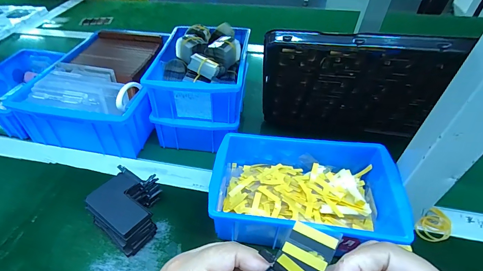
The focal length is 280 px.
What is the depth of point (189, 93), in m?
0.40
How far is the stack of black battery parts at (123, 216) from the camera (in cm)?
34.4
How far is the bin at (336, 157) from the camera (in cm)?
34.0
